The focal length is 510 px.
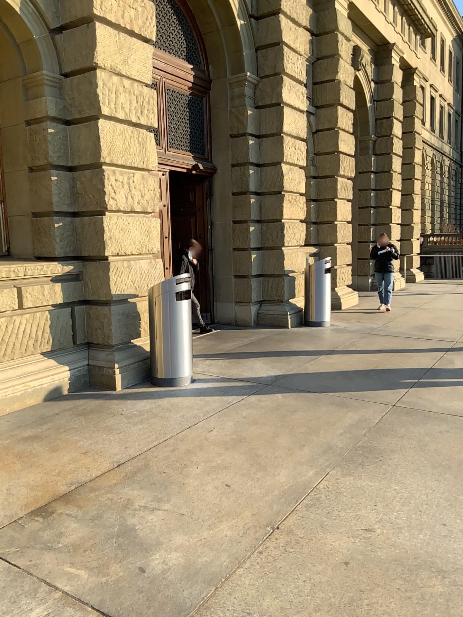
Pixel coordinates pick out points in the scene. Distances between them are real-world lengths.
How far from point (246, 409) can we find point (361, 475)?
5.16 ft

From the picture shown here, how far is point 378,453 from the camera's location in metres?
3.89

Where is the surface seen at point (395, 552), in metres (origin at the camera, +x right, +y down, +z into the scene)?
(0.87, 1.32, 2.70)

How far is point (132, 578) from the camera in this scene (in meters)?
2.54

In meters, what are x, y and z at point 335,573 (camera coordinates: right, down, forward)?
(0.52, 1.36, 2.55)

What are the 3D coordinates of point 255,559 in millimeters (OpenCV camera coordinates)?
(131, 1344, 2670)

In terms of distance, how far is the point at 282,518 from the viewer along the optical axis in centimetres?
304

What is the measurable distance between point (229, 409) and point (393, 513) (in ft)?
6.96

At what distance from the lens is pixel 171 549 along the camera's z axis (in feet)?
9.07

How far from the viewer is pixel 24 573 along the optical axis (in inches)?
102

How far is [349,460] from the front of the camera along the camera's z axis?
3793 millimetres

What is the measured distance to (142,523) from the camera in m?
3.02

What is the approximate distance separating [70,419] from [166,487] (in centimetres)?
159

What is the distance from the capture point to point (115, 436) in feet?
14.1

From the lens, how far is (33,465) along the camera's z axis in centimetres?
371
